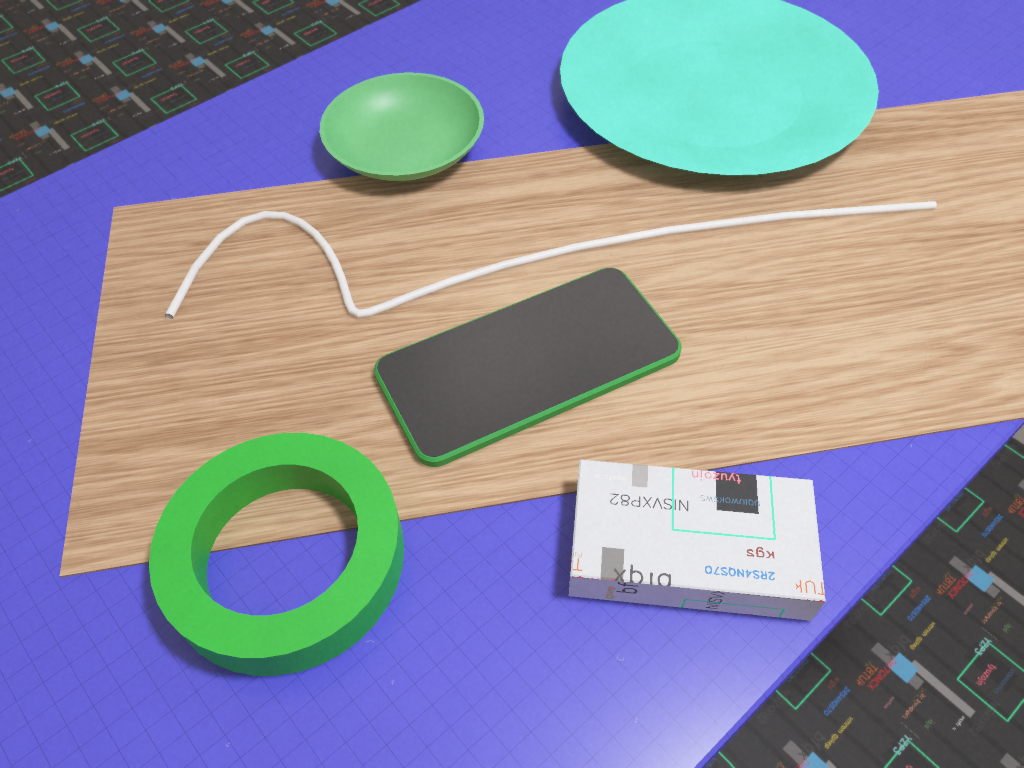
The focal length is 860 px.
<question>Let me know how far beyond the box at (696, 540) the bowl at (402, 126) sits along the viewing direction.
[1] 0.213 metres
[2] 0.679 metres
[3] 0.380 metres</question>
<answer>1</answer>
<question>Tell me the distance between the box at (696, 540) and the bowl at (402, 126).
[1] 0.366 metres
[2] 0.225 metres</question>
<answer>1</answer>
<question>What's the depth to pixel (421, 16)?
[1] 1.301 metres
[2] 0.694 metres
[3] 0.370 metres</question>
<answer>2</answer>
